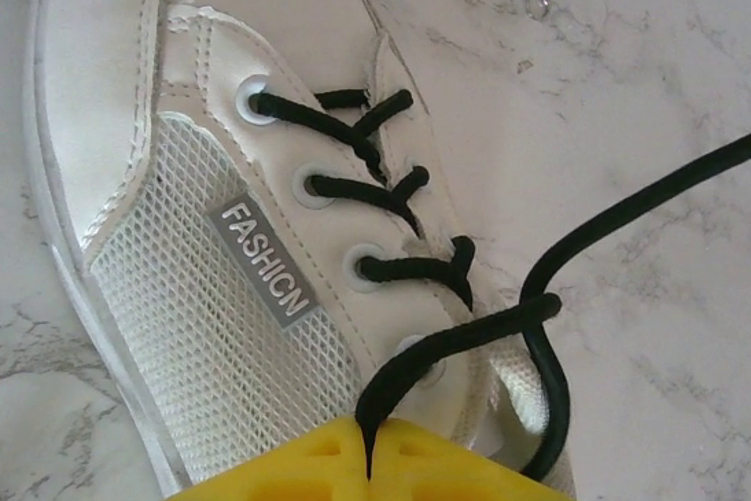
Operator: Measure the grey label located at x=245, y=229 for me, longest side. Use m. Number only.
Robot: 0.026
